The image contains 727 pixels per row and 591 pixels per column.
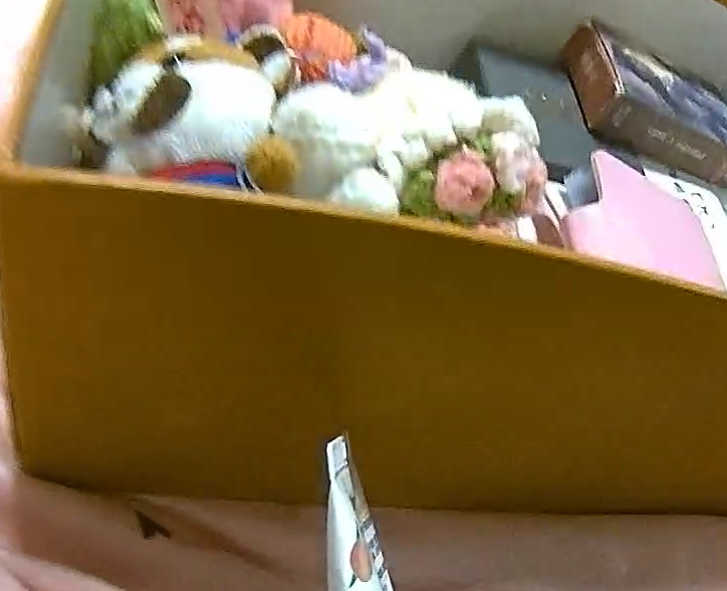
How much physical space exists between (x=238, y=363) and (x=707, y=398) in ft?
0.36

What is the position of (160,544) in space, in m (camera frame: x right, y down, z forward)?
(-0.053, 0.062, 0.180)

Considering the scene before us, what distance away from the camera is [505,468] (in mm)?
193

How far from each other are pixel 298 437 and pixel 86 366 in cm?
5.4

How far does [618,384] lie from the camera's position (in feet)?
0.52

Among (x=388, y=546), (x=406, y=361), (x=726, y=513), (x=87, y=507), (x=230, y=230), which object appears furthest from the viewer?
(x=726, y=513)

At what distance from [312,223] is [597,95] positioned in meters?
0.23

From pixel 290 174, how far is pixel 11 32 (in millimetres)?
132

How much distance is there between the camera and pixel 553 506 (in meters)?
0.22

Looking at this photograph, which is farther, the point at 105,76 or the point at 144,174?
the point at 105,76

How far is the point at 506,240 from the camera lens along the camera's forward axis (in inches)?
4.70

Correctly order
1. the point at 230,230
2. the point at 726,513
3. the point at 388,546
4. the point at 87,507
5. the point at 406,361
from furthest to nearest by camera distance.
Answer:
the point at 726,513, the point at 388,546, the point at 87,507, the point at 406,361, the point at 230,230

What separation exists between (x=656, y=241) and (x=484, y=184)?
0.255ft

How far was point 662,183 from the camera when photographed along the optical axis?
0.31 metres

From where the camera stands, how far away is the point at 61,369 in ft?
0.45

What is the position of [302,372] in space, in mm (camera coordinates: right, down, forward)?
(-12, 15, 146)

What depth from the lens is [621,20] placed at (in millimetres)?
318

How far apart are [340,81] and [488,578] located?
15.4 cm

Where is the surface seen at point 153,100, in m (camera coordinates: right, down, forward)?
(-0.056, -0.054, 0.193)

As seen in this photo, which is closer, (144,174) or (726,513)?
(144,174)

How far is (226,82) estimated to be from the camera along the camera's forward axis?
0.649 feet

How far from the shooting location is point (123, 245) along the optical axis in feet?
0.36
